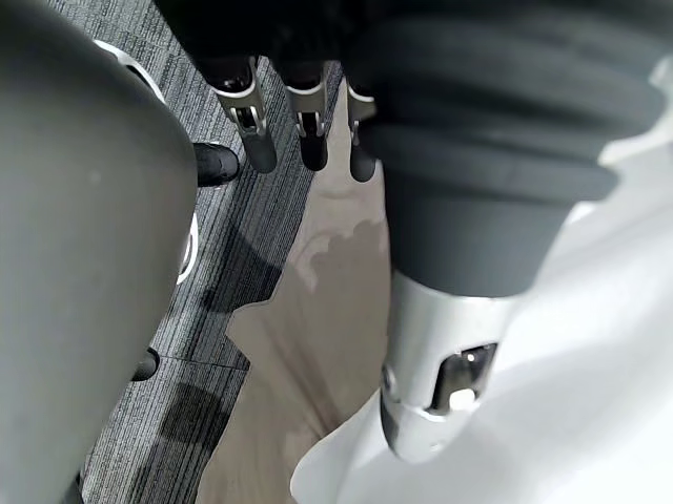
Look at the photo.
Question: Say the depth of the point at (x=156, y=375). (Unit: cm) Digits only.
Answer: 64.9

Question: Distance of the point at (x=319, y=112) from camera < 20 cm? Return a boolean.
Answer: true

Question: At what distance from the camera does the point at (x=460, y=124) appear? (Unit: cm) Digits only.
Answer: 4.8

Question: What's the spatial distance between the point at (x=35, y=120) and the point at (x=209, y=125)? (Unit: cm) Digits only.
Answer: 53.4

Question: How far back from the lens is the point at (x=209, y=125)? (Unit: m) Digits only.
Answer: 0.595

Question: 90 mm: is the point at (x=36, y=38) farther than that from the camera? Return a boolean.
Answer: true

